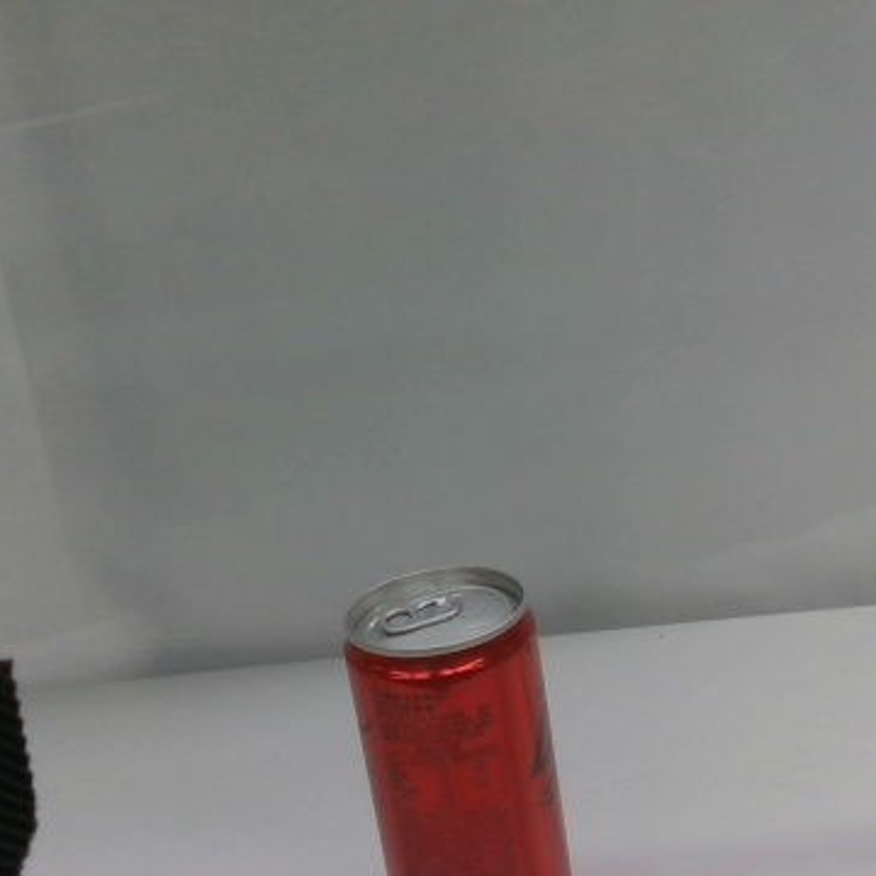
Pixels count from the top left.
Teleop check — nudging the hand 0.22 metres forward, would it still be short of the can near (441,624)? No
